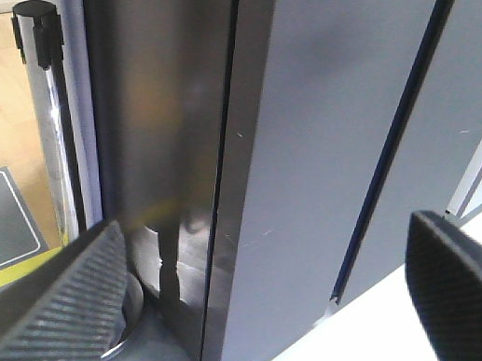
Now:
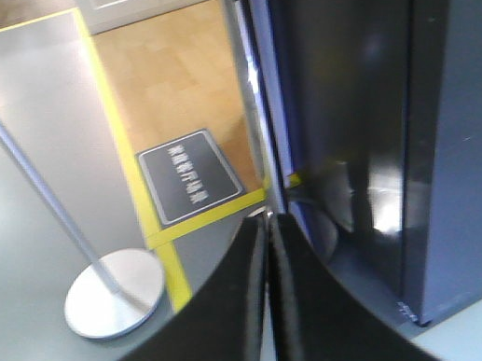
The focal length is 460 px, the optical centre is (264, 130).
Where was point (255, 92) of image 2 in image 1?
[62, 163]
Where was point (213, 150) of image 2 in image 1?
[13, 195]
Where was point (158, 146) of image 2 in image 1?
out of view
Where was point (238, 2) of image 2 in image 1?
[48, 71]
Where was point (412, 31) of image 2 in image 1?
[223, 139]
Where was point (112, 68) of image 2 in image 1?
out of view
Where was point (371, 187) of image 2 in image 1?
[179, 262]
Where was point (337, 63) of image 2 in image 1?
[154, 141]
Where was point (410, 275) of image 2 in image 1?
[209, 349]
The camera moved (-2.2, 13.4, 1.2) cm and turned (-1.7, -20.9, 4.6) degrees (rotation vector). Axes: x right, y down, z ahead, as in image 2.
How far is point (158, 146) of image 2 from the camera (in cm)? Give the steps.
In image 1: out of view, so can't triangulate
Depth by eye ~ 183.0 cm
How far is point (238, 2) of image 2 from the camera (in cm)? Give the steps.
In image 1: (48, 71)
Lens distortion: small
Corrected for the turn = (48, 71) rotated by (1.7, 20.9, -4.6) degrees = (225, 73)
Shift in y = 73 - 2 = 71 px
Pixels from centre = 73 - 130 = -57 px
Depth = (focal length * move down - pixels from centre * move ahead) / shift = (460 * 13.4 - (-57) * 1.2) / 71 = (6164 - (-68.4)) / 71 = 6232.4 / 71 = 87.8 cm
